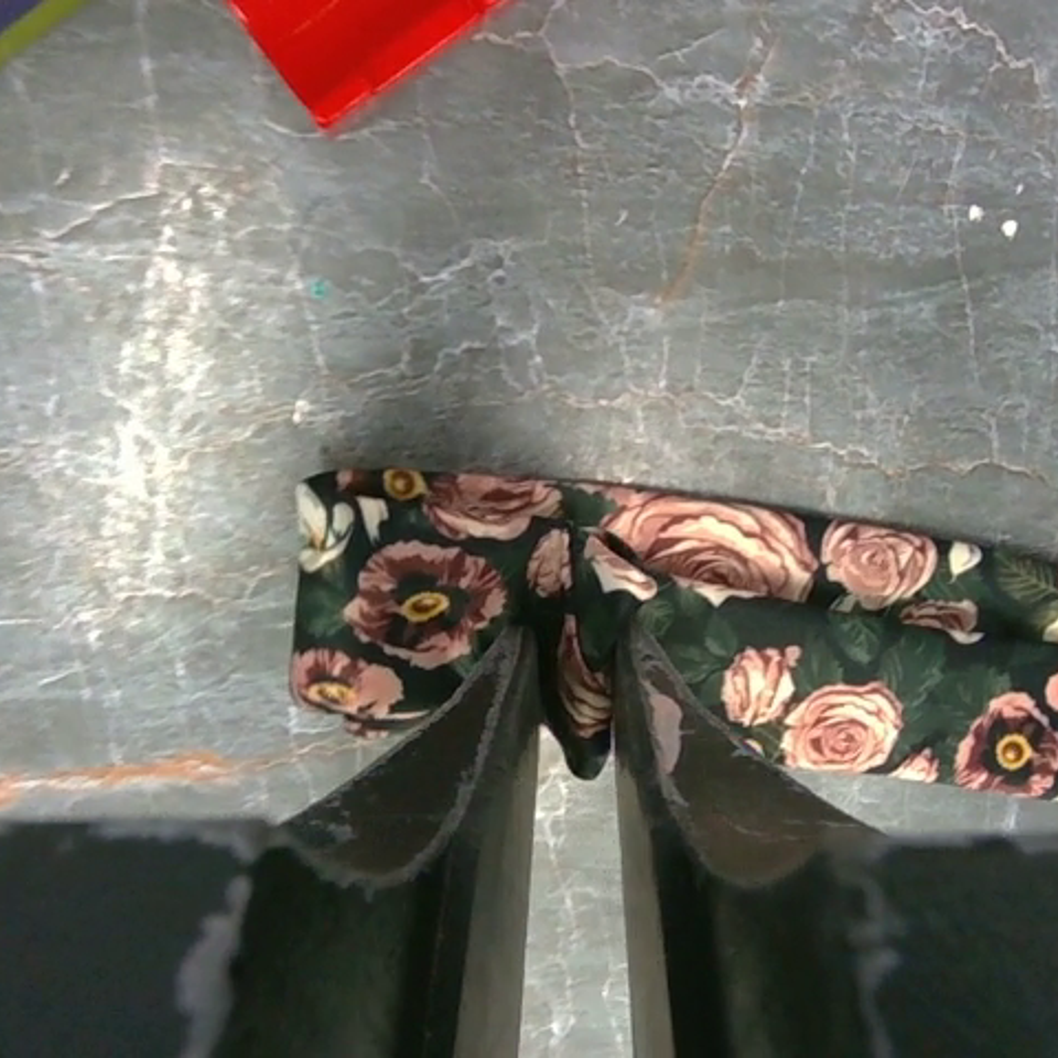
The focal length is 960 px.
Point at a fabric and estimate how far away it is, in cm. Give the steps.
Location: (898, 655)
Edge pixels: (891, 776), (920, 533)
Size in pixels = √((920 - 891)² + (776 - 533)²) = 245 px
Real size ≈ 4.5 cm
Depth = focal length · real size / size in pixels = 960 · 4.5 / 245 = 17.6 cm
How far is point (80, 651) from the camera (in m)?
0.151
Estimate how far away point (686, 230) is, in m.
0.150
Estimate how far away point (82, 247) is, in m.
0.134
